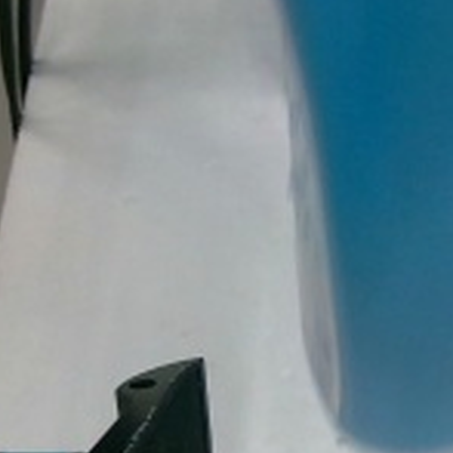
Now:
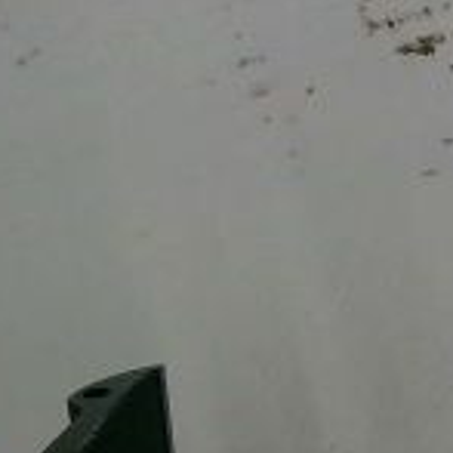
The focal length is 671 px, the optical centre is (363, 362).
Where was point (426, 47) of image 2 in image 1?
out of view
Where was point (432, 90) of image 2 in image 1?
out of view
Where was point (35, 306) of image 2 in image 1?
out of view
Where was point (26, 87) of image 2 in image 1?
out of view
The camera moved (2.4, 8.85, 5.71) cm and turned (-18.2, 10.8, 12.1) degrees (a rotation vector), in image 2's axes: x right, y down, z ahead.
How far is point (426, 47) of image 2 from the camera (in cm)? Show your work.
Match in image 1: out of view, so can't triangulate
Depth: about 21.0 cm
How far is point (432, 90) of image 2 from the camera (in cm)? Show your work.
Match in image 1: out of view, so can't triangulate
Depth: about 20.8 cm
